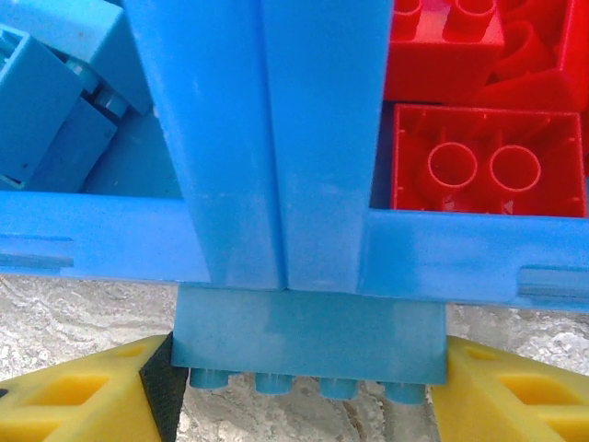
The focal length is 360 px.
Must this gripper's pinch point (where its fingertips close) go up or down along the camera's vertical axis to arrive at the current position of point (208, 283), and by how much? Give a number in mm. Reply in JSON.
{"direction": "up", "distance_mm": 24}

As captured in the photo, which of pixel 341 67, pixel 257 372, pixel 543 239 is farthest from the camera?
pixel 257 372

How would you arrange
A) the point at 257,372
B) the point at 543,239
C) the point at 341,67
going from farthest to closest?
the point at 257,372, the point at 543,239, the point at 341,67

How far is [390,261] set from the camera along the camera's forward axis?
0.203ft

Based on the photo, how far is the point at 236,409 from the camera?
0.110m

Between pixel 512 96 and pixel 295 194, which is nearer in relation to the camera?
pixel 295 194

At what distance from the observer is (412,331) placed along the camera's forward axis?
82 millimetres

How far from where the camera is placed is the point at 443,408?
0.082m

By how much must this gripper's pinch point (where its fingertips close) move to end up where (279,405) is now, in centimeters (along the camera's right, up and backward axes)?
(-0.7, -2.1, -1.6)

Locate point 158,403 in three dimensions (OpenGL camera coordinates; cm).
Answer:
(-3.0, -3.9, -7.7)

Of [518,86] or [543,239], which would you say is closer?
[543,239]

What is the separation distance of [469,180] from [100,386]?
0.308ft

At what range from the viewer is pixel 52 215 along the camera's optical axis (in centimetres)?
6.7

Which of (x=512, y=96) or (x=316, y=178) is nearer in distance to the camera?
(x=316, y=178)

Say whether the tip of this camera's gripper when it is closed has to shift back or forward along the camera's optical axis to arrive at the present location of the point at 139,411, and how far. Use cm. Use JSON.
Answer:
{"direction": "back", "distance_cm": 2.4}

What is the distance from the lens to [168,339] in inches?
3.36

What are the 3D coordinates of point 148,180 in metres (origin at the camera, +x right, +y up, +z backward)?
(-0.052, 0.014, -0.124)

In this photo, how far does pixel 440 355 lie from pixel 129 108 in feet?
0.417

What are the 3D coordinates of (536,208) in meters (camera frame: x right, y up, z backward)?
(0.061, 0.003, -0.092)

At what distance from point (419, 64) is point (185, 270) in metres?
0.072

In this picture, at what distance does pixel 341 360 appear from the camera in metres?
0.082

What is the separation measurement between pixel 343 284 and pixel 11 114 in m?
0.086

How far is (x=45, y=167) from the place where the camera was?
0.101m

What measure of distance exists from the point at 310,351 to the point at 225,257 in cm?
3.7

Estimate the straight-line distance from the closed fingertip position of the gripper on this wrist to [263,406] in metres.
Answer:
0.030

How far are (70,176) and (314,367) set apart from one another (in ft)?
0.307

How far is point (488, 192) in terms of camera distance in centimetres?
9.1
